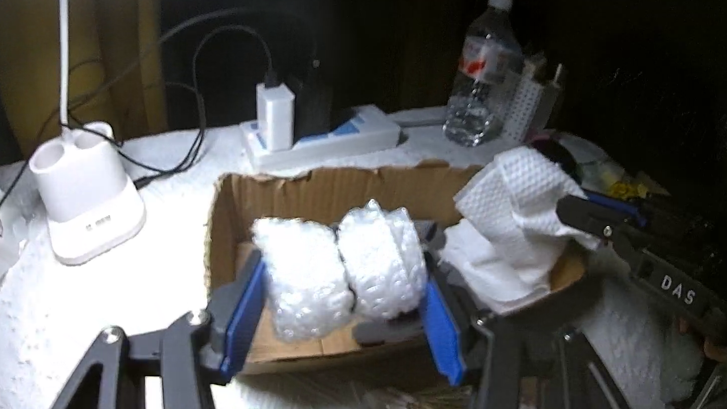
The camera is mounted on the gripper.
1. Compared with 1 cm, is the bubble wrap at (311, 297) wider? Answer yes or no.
yes
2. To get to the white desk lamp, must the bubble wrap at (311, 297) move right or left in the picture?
left
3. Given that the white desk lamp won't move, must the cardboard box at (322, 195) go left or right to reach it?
left
